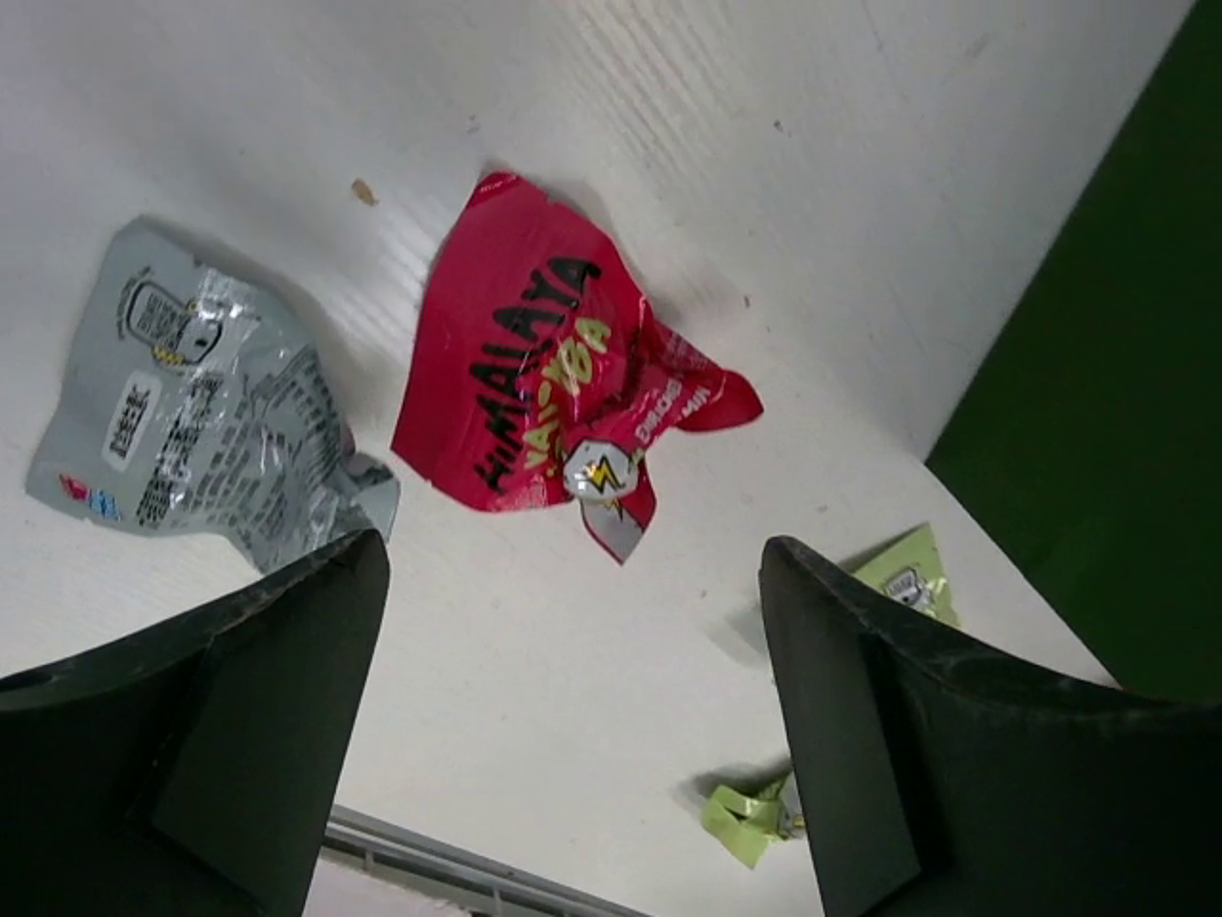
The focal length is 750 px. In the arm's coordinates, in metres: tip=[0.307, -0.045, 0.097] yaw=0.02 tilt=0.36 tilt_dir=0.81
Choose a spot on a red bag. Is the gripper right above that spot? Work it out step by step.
Red bag: at (548, 377)
Where the gripper would land: (522, 408)
Offset right in the image ≈ 0.007 m
Offset up in the image ≈ 0.009 m
Image right, in the arm's axes = (cos(yaw), sin(yaw)) = (cos(0.02), sin(0.02)) = (1.000, 0.020)
Image up, in the arm's axes = (-sin(yaw), cos(yaw)) = (-0.020, 1.000)
Move = offset right * image right + offset up * image up = 0.007 * (1.000, 0.020) + 0.009 * (-0.020, 1.000) = (0.007, 0.009) m
New position = tip + move = (0.307, -0.045) + (0.007, 0.009) = (0.314, -0.036) m
Distance to move = sqrt(0.007^2 + 0.009^2) = 0.011 m
Lined up (within 0.02 m)? 0.011 < 0.02, so yes
